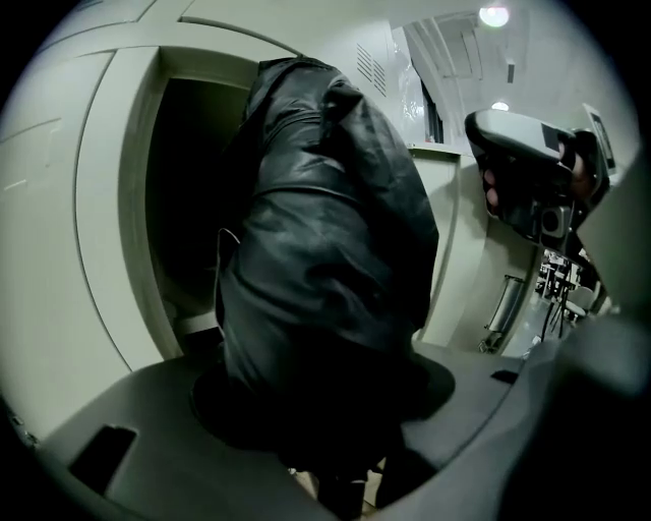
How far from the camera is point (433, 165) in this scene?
15.8cm

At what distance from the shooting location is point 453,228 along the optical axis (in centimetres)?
16.3

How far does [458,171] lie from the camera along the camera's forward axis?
0.143 m

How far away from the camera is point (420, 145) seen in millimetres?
149

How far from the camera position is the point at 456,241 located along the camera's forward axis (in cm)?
16.3

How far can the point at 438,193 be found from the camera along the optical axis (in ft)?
0.539
